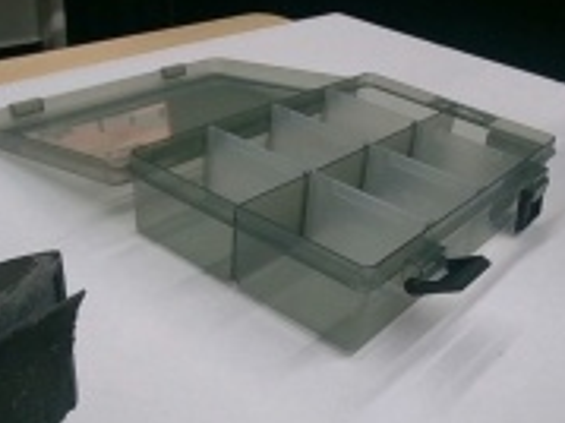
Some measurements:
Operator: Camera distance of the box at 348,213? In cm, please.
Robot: 30.1
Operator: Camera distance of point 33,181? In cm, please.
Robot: 36.4
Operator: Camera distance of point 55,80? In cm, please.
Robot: 50.7
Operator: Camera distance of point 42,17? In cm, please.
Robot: 208.0
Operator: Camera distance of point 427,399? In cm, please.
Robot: 25.0
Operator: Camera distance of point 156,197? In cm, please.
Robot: 31.2
